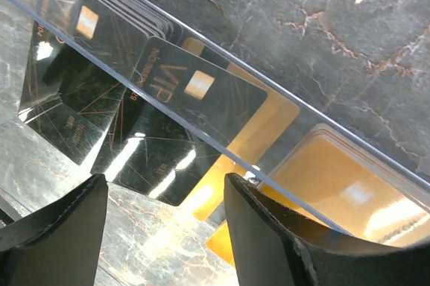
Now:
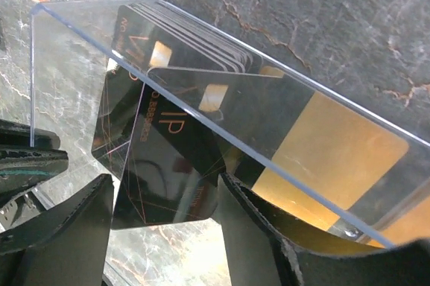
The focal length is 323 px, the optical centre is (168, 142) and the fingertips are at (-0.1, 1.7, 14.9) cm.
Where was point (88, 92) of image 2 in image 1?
[17, 62]
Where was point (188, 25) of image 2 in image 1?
out of view
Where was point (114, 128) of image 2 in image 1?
[42, 87]
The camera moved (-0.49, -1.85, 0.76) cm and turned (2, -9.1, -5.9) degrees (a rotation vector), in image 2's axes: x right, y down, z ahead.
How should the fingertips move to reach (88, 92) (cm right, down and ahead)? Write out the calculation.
In image 1: (17, 62)
Lens distortion: small
Corrected for the turn = (17, 62) rotated by (-2, 9.1, 5.9) degrees = (84, 66)
Shift in y = 66 - 92 = -26 px
Pixels from centre = 66 - 142 = -76 px
Depth = (focal length × move down - pixels from centre × move ahead) / shift = (323 × (-1.85) - (-76) × 0.76) / (-26) = (-597.55 - (-57.76)) / (-26) = -539.79 / (-26) = 20.8 cm
Right of the camera = (x - centre x) × depth / focal length = (88 - 168) × 20.8 / 323 = -5.2 cm
Down from the camera = (y - centre y) × depth / focal length = (92 - 142) × 20.8 / 323 = -3.2 cm
From the fingertips = (right, down, depth) - fingertips = (-5.2, -3.2, 20.8) - (-0.1, 1.7, 14.9) = (-5.1, -4.9, 5.9) cm
Would the fingertips close on that exact spot? no
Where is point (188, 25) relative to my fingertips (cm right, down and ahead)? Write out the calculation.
In image 1: out of view, so can't triangulate
Depth by eye ≈ 13.4 cm
Right of the camera = (x - centre x) × depth / focal length = (188 - 168) × 13.4 / 323 = 0.8 cm
Down from the camera = (y - centre y) × depth / focal length = (25 - 142) × 13.4 / 323 = -4.9 cm
From the fingertips = (right, down, depth) - fingertips = (0.8, -4.9, 13.4) - (-0.1, 1.7, 14.9) = (0.9, -6.6, -1.5) cm
Would the fingertips close on that exact spot? no
